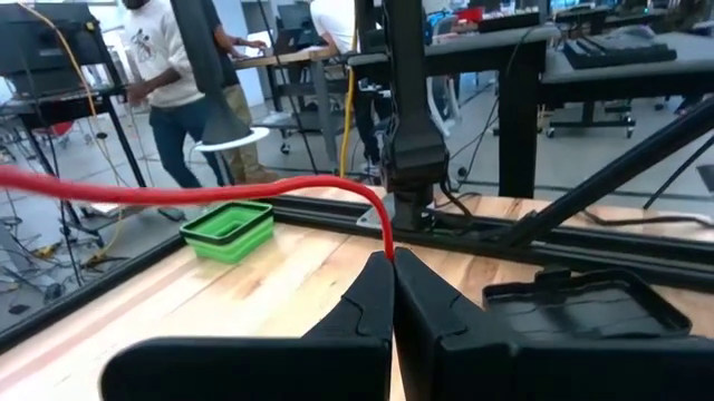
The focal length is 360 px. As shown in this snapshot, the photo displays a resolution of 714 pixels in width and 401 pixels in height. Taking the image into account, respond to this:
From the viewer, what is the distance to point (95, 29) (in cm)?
222.2

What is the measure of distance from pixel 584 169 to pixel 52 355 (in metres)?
2.895

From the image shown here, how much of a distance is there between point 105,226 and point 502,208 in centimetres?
278.0

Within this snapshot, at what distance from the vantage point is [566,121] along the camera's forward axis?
323.9 centimetres

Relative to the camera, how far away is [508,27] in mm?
1068

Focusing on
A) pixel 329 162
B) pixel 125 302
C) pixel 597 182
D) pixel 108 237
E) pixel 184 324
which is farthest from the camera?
pixel 329 162

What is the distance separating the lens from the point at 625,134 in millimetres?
3065

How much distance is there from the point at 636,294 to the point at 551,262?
0.282 feet

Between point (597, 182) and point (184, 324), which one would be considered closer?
point (597, 182)

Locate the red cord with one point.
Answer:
(223,192)

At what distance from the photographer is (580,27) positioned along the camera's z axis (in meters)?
2.927

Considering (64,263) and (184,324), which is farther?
(64,263)

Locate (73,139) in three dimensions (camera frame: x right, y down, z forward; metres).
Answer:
(-2.399, -0.537, 2.987)

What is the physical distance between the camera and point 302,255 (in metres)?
0.545

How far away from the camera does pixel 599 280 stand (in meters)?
0.393

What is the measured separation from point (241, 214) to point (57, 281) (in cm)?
215.3

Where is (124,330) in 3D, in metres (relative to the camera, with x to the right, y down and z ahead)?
(-0.290, 0.156, 0.441)

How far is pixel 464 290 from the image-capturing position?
422mm
